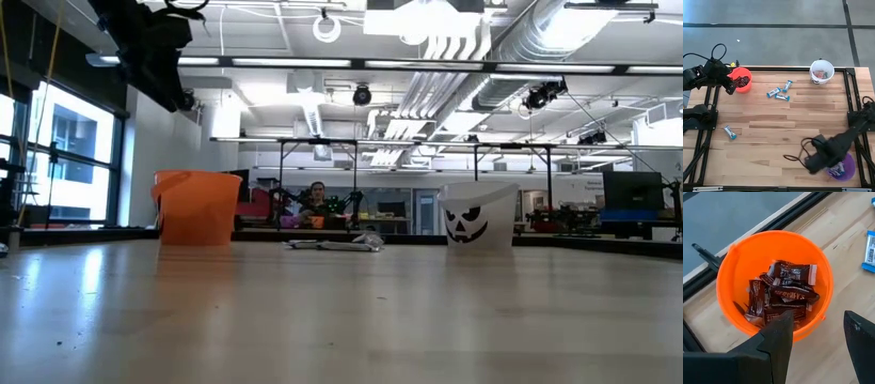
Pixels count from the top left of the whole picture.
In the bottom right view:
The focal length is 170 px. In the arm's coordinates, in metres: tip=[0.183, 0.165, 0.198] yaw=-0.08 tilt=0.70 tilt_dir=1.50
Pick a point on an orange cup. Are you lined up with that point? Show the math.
Orange cup: pixel (734, 266)
Going straight down, the gripper lands at: (812, 340)
Gap right in the picture: about -0.111 m
Gap up in the picture: about 0.095 m
Picture right, in the arm's axes = (cos(yaw), sin(yaw)) = (cos(-0.08), sin(-0.08)) = (0.997, -0.080)
Picture up, in the arm's axes = (-sin(yaw), cos(yaw)) = (0.080, 0.997)
Move = gap right * picture right + gap up * picture up = -0.111 * (0.997, -0.080) + 0.095 * (0.080, 0.997) = (-0.103, 0.104) m
New position = tip + move = (0.183, 0.165) + (-0.103, 0.104) = (0.080, 0.269) m
Length of the move = sqrt((-0.103)^2 + 0.104^2) = 0.146 m
Lined up (within 0.02 m)? 0.146 >= 0.02, so no
